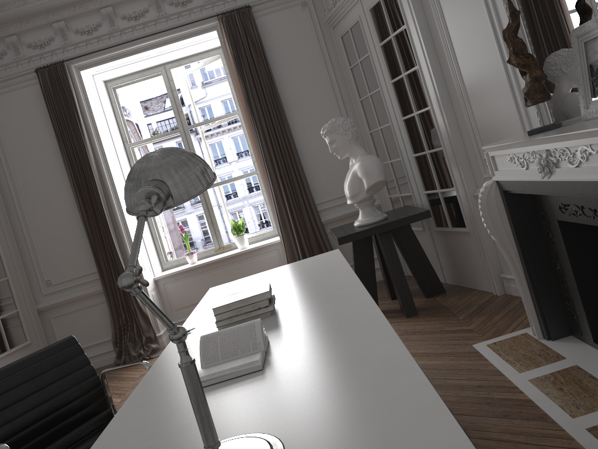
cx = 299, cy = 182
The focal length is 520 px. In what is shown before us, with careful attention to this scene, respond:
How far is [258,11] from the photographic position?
5.40 metres

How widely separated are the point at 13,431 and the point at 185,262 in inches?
166

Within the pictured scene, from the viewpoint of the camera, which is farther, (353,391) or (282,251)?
(282,251)

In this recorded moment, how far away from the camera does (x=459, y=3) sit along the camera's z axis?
3.46 metres

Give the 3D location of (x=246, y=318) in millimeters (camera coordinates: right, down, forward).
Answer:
(-226, 581, 2202)

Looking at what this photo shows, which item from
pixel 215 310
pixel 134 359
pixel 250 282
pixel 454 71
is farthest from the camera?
pixel 134 359

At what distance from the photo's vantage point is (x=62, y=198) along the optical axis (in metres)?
5.38

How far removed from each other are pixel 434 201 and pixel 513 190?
5.45 ft

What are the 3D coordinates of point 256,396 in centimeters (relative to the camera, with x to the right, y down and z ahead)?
(-11, 58, 140)

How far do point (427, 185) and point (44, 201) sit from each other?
387cm

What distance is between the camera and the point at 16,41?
5280 mm

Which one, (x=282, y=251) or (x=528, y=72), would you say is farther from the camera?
(x=282, y=251)

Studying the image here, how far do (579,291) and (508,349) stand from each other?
1.78ft

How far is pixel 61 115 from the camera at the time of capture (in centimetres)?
528

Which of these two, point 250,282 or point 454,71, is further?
point 454,71

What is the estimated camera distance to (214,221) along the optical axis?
19.8 feet

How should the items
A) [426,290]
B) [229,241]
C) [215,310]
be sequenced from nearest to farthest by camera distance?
1. [215,310]
2. [426,290]
3. [229,241]

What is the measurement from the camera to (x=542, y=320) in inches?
113

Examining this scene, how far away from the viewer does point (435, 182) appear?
426cm

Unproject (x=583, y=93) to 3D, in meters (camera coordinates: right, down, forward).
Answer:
(1.34, -0.42, 2.42)

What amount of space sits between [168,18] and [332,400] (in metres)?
4.91

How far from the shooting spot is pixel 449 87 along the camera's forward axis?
12.6ft

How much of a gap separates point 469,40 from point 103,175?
3.78 metres
